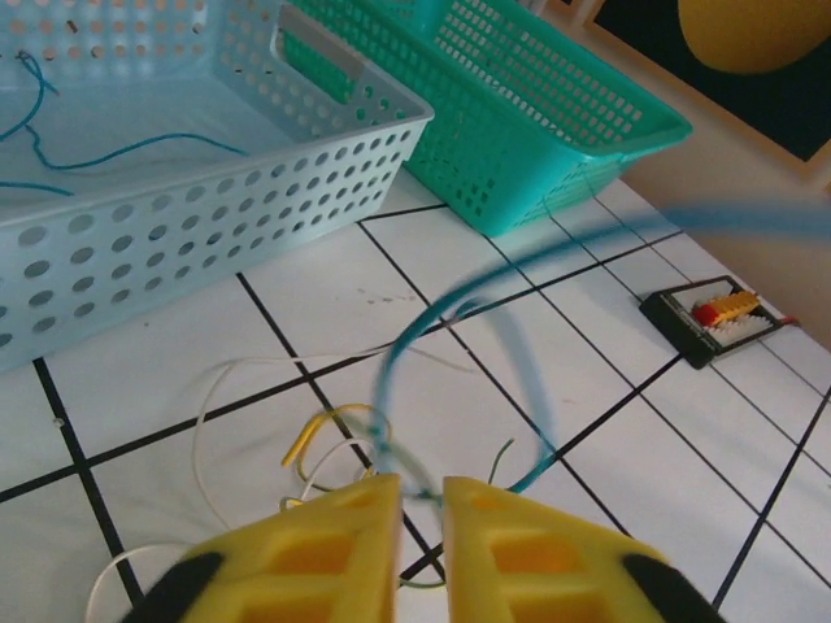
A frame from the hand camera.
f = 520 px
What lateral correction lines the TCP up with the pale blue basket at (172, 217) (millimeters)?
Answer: Probably 99 millimeters to the left.
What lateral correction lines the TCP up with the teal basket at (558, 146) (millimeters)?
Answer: Probably 84 millimeters to the right.
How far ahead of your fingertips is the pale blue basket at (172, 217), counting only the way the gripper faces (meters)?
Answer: Roughly 0.132 meters.
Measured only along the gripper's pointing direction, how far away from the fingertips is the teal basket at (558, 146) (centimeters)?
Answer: 24.9 centimeters along the approach axis.
